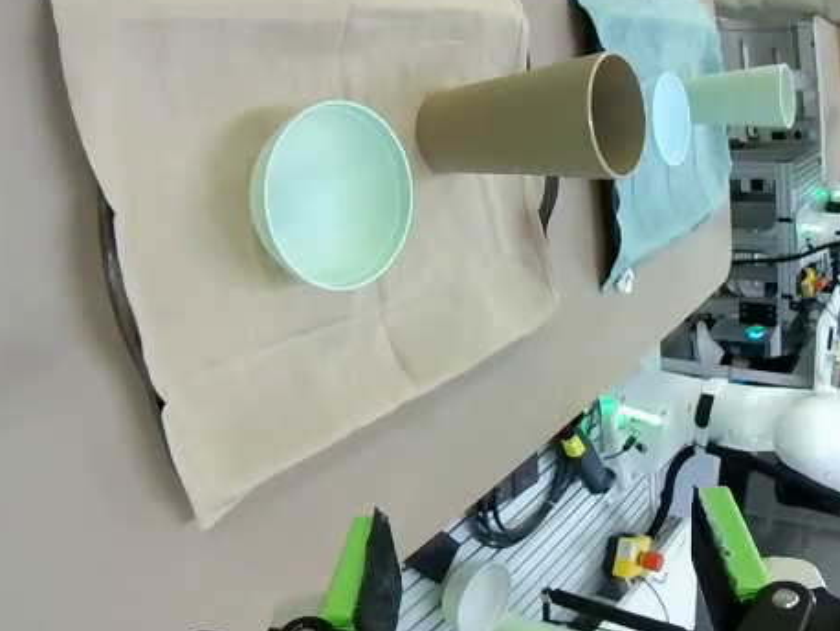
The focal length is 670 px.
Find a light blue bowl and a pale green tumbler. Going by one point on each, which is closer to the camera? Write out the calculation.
Light blue bowl: pixel (332, 180), depth ≈ 43.3 cm
Pale green tumbler: pixel (749, 98), depth ≈ 84.6 cm
Compare the depths: 43.3 < 84.6
Closer to the camera: light blue bowl
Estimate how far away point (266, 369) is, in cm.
43.3
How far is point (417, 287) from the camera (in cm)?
56.8
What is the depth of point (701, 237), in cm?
111.6
